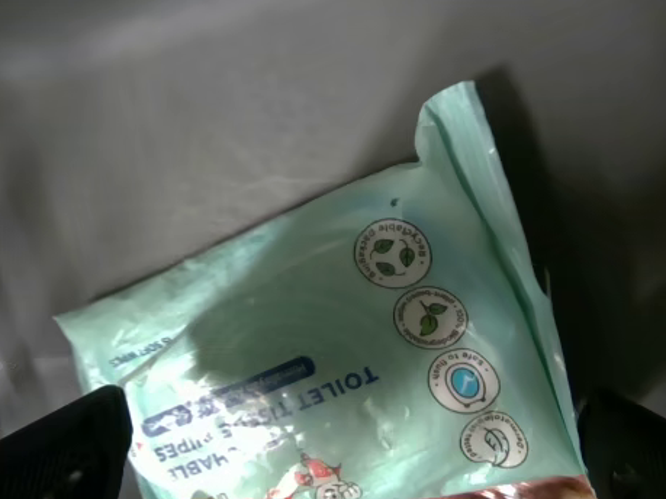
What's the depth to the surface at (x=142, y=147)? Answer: That's 124 millimetres.
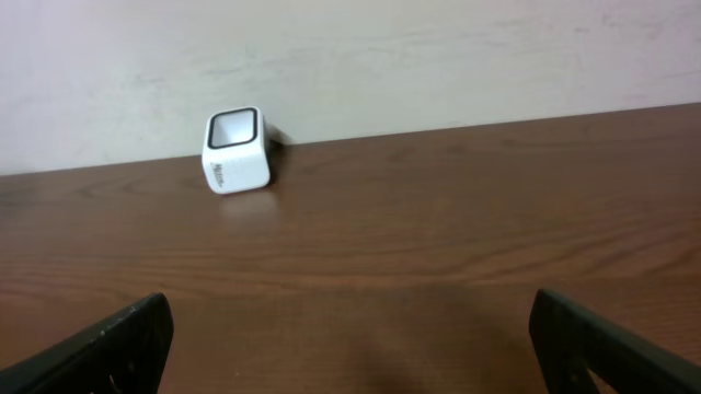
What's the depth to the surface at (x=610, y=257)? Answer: That's 301 millimetres.
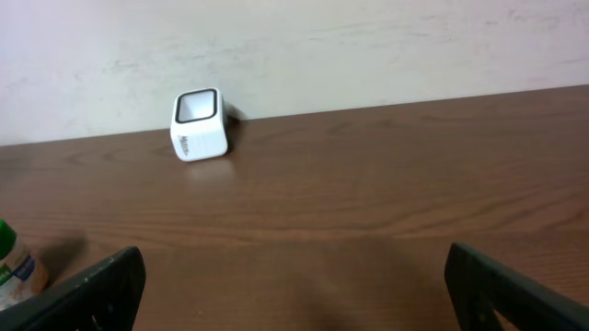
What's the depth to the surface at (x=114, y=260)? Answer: That's 81 millimetres.
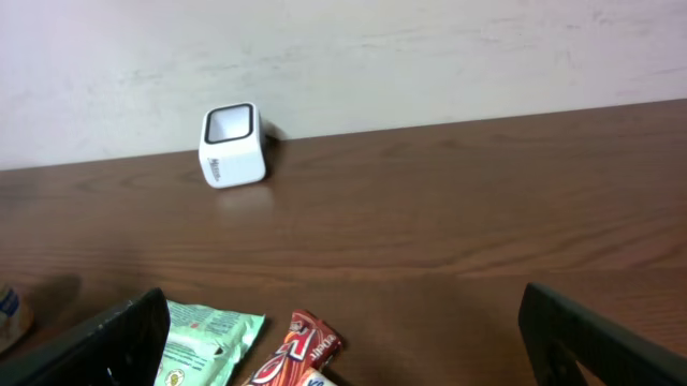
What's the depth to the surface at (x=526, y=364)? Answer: That's 231 millimetres.
